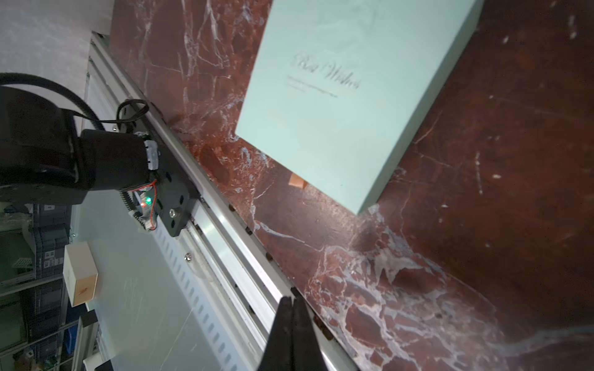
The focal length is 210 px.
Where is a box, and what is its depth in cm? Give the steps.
Position in the image: (79, 263)
Opposite edges: (73, 244), (87, 301)
Size in the image = √((87 - 73)² + (301 - 244)²) = 59 px
Physical size ≈ 12.5 cm
Distance from the camera = focal length · physical size / size in the image = 210 · 12.5 / 59 = 44.5 cm
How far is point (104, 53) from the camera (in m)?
0.359
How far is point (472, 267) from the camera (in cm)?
10.1
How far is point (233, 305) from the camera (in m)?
0.206
